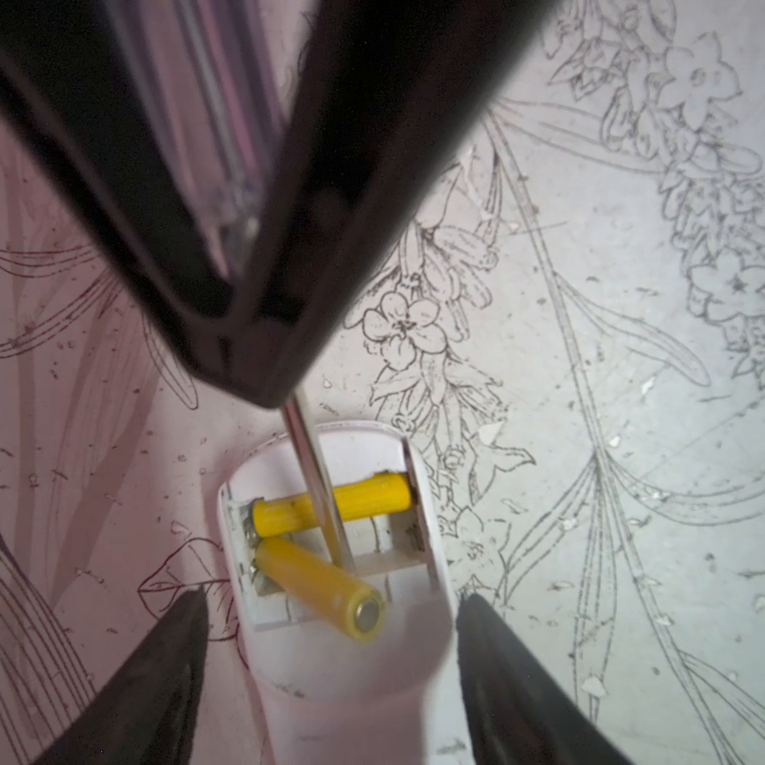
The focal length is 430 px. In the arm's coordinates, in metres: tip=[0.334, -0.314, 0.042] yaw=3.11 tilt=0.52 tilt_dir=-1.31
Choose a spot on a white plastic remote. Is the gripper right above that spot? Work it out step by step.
White plastic remote: at (338, 695)
Spot straight below the gripper: (343, 564)
Gap right in the picture ≈ 0.002 m
Gap up in the picture ≈ -0.020 m
Picture right, in the arm's axes = (cos(yaw), sin(yaw)) = (cos(3.11), sin(3.11)) = (-1.000, 0.032)
Picture up, in the arm's axes = (-sin(yaw), cos(yaw)) = (-0.032, -1.000)
Move = gap right * picture right + gap up * picture up = 0.002 * (-1.000, 0.032) + (-0.020) * (-0.032, -1.000) = (-0.001, 0.020) m
Goal = tip + move = (0.334, -0.314) + (-0.001, 0.020) = (0.333, -0.294) m
Length of the move = sqrt((-0.001)^2 + 0.020^2) = 0.02002 m
Lined up (within 0.02 m)? 0.02002 >= 0.02, so no
